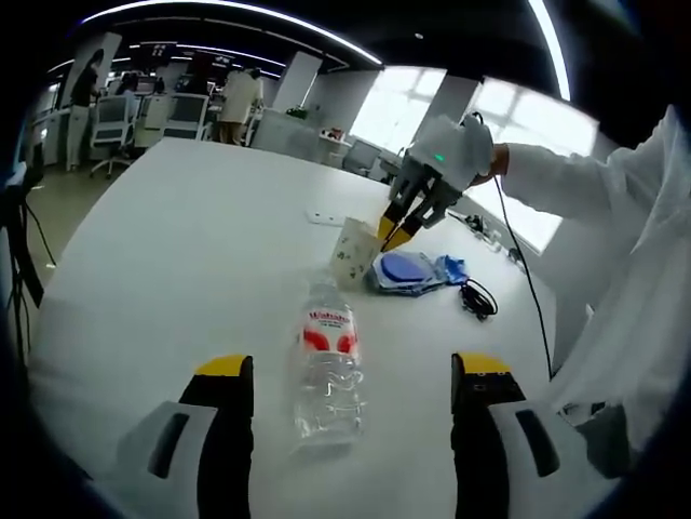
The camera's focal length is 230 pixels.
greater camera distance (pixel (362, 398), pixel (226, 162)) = pixel (226, 162)
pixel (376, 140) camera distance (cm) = 373.9
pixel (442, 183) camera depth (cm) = 24.7
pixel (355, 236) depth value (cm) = 29.0
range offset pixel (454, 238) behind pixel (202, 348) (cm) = 77.2
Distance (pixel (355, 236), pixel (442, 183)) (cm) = 12.7
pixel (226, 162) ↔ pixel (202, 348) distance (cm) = 58.4
